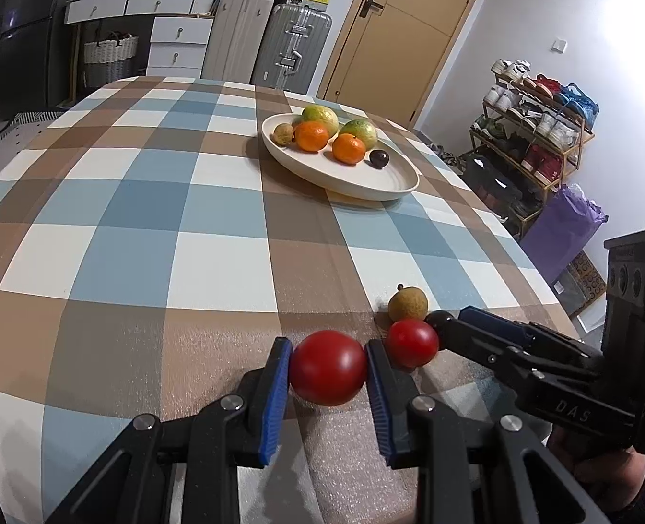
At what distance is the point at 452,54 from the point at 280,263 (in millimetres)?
2807

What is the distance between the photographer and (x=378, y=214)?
0.297m

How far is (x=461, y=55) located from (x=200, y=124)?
2.670 m

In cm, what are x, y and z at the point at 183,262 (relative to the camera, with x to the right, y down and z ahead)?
(-9.0, 0.0, 17.5)

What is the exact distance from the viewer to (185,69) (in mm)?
1322

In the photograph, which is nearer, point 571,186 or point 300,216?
point 300,216

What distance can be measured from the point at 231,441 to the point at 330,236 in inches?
7.59

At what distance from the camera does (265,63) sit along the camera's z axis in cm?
141.8

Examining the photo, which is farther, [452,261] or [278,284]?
[452,261]

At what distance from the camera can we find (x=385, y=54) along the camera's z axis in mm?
1939

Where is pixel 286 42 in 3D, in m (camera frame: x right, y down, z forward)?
(-0.214, -1.254, 1.337)

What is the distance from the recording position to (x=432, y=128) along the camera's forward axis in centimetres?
234.6

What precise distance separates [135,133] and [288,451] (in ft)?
1.157

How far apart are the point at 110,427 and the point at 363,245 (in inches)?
8.81

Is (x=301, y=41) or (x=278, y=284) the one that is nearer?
(x=278, y=284)

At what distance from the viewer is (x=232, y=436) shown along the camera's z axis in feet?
0.218

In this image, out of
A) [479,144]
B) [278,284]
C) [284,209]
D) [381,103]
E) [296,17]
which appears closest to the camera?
[278,284]

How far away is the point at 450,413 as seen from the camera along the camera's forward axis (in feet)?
0.225

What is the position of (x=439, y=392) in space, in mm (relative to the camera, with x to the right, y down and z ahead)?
(74, 83, 164)

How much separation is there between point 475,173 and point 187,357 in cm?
110.0

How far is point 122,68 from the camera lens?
1.173 m

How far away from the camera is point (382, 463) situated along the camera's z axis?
12.3cm

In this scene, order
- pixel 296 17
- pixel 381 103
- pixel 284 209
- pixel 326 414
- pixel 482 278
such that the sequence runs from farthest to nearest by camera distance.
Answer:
pixel 381 103
pixel 296 17
pixel 482 278
pixel 284 209
pixel 326 414
